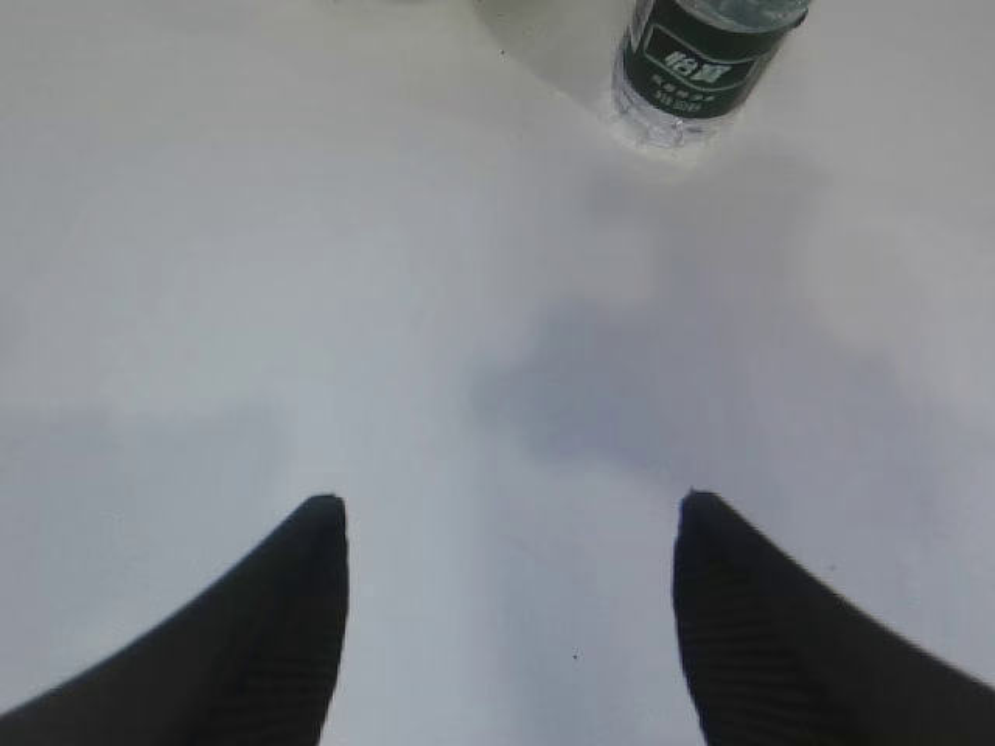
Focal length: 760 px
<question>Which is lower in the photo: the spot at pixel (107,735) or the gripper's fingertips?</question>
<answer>the spot at pixel (107,735)</answer>
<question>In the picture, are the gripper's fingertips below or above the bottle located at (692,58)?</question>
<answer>below</answer>
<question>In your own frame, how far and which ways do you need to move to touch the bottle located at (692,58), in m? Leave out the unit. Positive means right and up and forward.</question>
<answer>[0.07, 0.07, 0.20]</answer>
